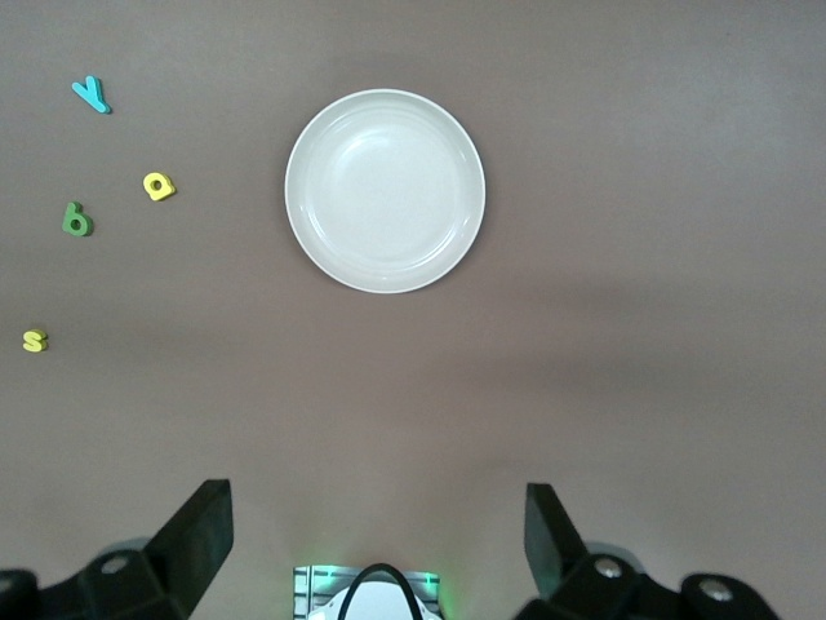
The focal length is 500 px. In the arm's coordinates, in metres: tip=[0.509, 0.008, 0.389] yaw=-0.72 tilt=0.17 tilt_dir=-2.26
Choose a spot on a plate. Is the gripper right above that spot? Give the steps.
Plate: at (385, 181)
Where the gripper would land: (400, 265)
Offset right in the picture ≈ -0.013 m
Offset up in the picture ≈ 0.088 m
Picture right, in the arm's axes = (cos(yaw), sin(yaw)) = (cos(-0.72), sin(-0.72)) = (0.752, -0.659)
Picture up, in the arm's axes = (-sin(yaw), cos(yaw)) = (0.659, 0.752)
Move = offset right × picture right + offset up × picture up = -0.013 × (0.752, -0.659) + 0.088 × (0.659, 0.752) = (0.048, 0.075) m
Target = tip + move = (0.509, 0.008) + (0.048, 0.075) = (0.557, 0.083) m
Distance to move = √(0.048² + 0.075²) = 0.089 m
Lined up (within 0.02 m)? 0.089 ≥ 0.02, so no
